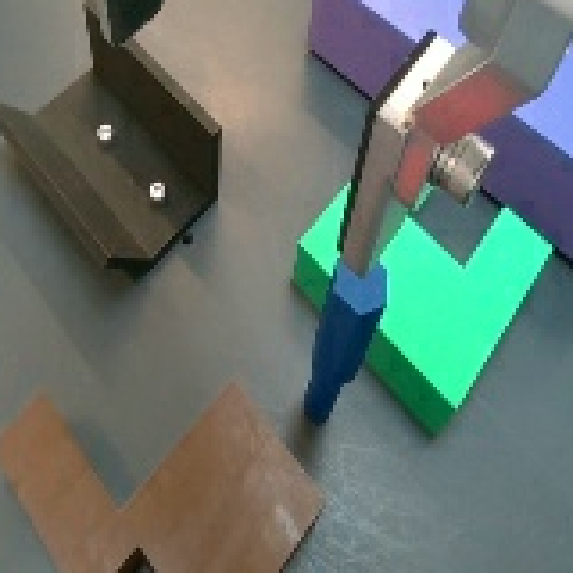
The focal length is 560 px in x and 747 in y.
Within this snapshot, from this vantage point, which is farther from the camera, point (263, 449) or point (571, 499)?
point (571, 499)

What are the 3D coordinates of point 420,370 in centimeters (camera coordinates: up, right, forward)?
(-3.0, 6.4, 28.8)

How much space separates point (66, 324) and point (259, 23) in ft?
0.74

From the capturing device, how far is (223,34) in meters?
0.41

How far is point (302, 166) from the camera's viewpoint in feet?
1.20

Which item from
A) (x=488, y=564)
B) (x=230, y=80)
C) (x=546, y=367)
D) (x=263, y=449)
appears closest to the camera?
(x=263, y=449)

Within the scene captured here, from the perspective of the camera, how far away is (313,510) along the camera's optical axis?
254 millimetres

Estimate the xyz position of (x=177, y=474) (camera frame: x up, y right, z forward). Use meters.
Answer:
(-0.063, -0.049, 0.251)

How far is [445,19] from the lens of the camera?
1.164ft

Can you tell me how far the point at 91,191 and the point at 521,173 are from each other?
0.840 ft

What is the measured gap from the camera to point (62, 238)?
1.062 ft

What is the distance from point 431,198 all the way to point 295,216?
0.09 m

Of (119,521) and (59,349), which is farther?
(59,349)

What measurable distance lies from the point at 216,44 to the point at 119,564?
0.28 m

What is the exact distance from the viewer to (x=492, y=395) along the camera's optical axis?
321 mm

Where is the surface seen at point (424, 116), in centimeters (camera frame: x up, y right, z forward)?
(2.5, 2.7, 11.2)

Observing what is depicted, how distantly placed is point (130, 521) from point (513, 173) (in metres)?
0.26

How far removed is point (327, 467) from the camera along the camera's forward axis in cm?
29.4

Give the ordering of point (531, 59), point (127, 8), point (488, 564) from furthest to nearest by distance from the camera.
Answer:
point (488, 564) > point (127, 8) > point (531, 59)

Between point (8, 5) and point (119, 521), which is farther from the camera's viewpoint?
point (8, 5)

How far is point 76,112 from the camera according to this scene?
0.35 metres

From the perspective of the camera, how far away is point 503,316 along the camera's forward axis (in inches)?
12.03

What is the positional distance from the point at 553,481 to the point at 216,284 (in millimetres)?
189
